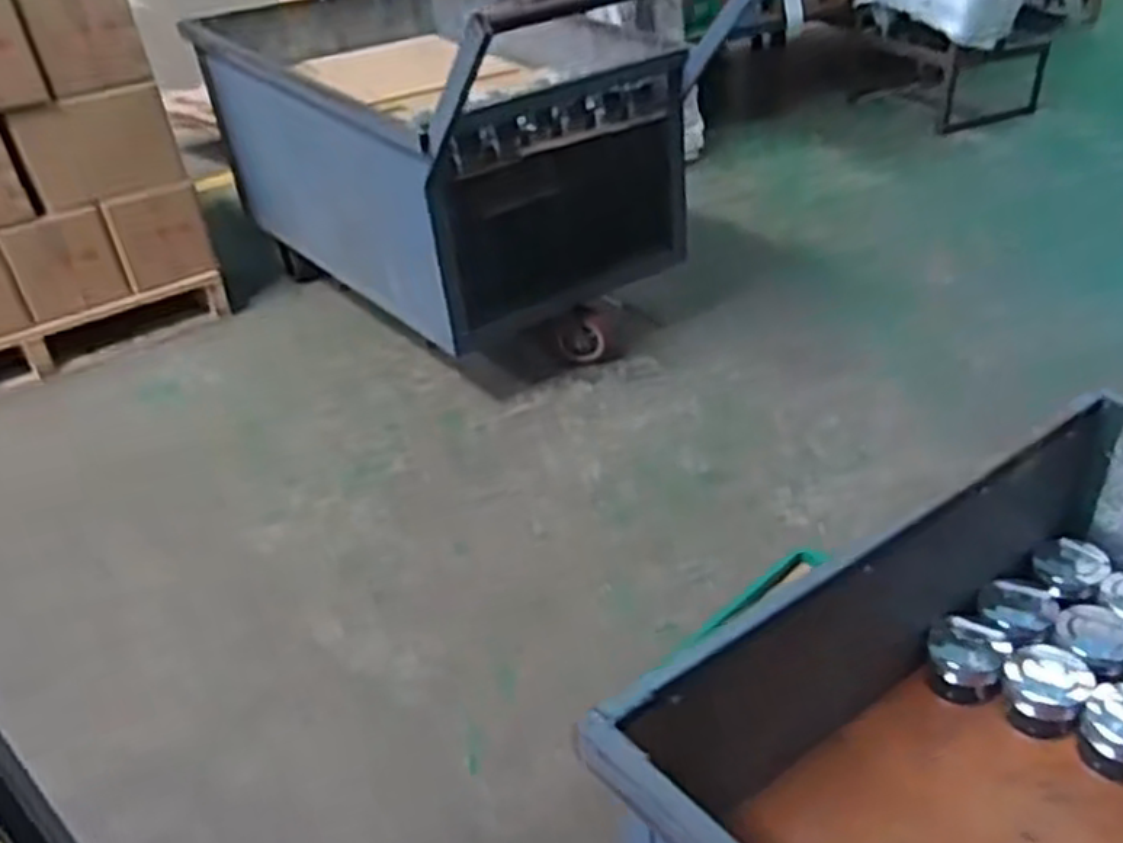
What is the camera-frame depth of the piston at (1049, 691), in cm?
99.7
